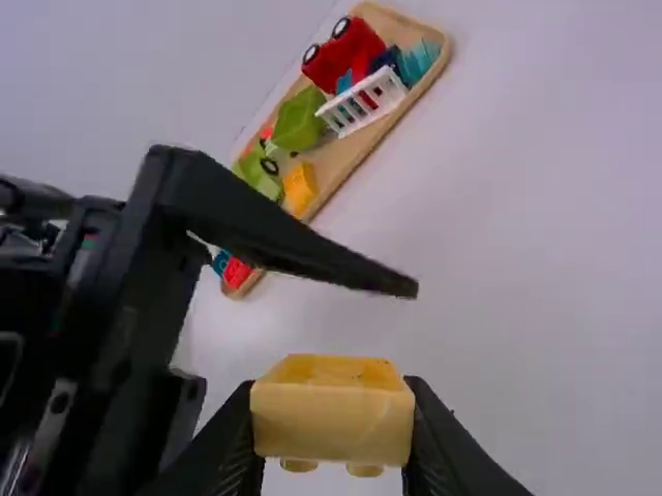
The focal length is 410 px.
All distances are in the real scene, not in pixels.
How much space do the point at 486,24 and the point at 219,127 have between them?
0.495 metres

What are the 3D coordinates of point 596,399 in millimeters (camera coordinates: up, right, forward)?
(-72, 129, 196)

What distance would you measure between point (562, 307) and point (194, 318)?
18.56 inches

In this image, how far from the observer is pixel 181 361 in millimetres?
546

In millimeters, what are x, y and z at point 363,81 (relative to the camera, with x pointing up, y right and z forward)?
(170, 31, 399)

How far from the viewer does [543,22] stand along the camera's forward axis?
12.57 inches

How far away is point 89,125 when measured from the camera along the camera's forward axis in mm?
655

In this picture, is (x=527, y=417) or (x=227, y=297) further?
(x=227, y=297)

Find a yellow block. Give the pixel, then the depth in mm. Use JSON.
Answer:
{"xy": [331, 424], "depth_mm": 79}

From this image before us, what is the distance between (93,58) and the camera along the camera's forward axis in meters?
0.604

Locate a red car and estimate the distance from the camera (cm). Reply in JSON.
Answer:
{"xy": [343, 53], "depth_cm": 45.1}

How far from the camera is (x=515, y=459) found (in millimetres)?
211

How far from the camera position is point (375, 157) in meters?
0.409

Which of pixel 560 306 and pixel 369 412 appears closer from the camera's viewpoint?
pixel 369 412

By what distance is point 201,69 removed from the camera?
661 millimetres

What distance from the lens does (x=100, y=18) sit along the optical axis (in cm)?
57.9

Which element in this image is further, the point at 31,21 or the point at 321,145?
the point at 31,21

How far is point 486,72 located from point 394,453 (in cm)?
34.8

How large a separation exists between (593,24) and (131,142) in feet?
2.187
